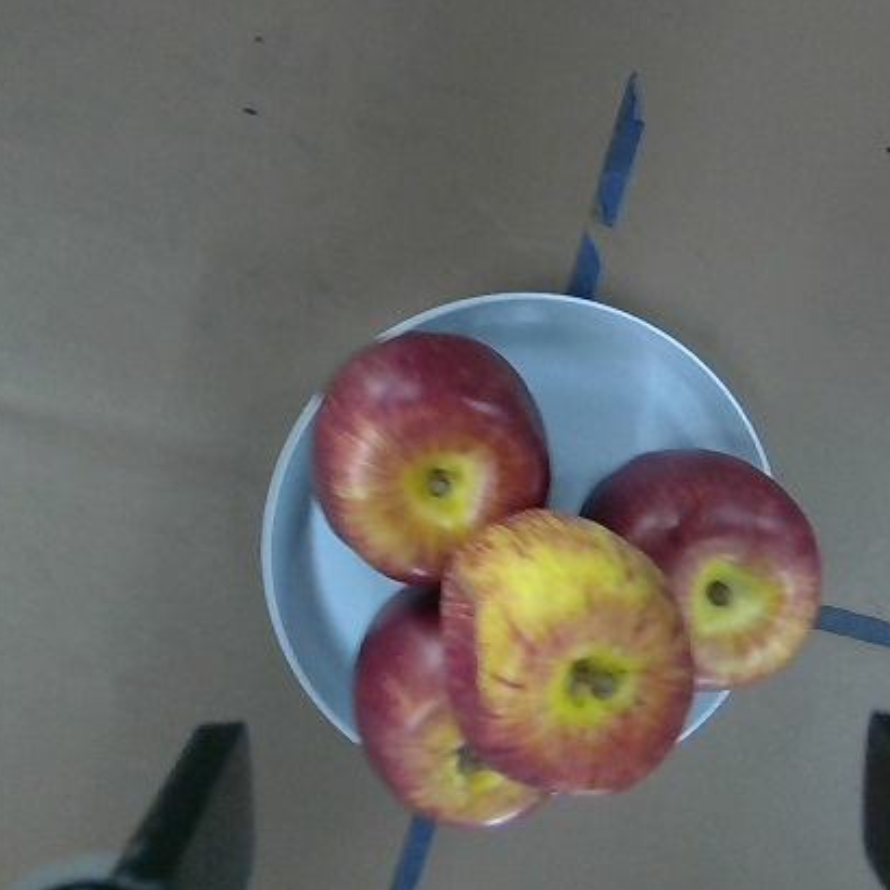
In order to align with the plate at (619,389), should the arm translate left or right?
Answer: right
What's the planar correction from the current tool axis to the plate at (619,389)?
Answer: right by 0.036 meters, up by 0.035 meters
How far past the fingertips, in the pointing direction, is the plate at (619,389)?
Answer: ~0.198 meters
